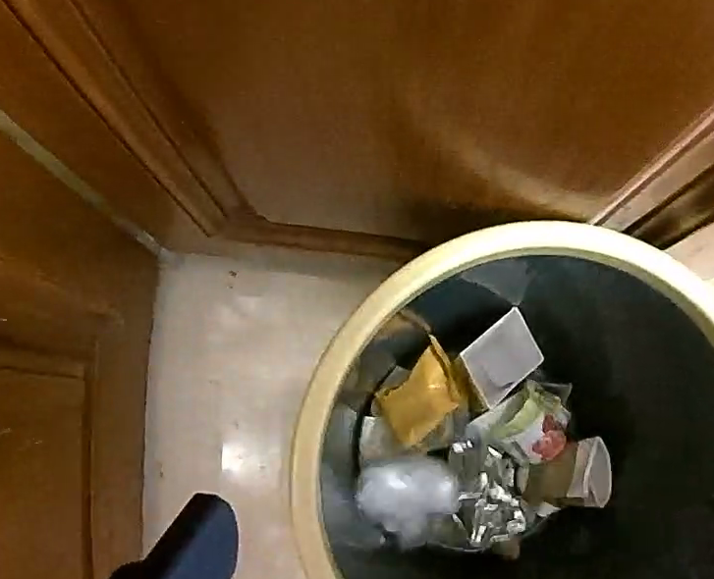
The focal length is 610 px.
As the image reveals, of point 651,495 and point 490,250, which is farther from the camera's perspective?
point 651,495

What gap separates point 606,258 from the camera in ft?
0.89

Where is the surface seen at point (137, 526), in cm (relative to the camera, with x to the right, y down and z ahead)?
(-17.9, 17.9, 42.8)

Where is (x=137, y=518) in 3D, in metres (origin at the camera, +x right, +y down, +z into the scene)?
(-0.178, 0.174, 0.432)

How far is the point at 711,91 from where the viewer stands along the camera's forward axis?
0.500 feet

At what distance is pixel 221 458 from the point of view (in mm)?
472

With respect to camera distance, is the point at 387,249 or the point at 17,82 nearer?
the point at 17,82

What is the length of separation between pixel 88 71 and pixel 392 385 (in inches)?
11.74

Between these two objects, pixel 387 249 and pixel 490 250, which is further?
pixel 387 249

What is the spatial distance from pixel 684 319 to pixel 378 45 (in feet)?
0.70

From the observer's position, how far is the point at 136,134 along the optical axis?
0.815ft

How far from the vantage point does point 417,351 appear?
16.15 inches

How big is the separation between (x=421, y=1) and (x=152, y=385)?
0.41 m

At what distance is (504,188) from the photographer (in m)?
0.27

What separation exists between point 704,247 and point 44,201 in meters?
0.34

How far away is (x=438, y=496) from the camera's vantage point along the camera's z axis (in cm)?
41.8

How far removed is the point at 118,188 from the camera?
31.9cm

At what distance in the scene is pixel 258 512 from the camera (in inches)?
18.30

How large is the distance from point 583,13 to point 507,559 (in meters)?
0.39

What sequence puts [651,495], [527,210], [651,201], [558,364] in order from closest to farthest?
[651,201] < [527,210] < [651,495] < [558,364]

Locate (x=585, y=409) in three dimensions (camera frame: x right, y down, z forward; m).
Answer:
(0.172, 0.090, 0.427)

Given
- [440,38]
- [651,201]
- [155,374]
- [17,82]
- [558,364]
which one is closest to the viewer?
[440,38]

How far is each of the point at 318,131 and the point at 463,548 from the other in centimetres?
32.7
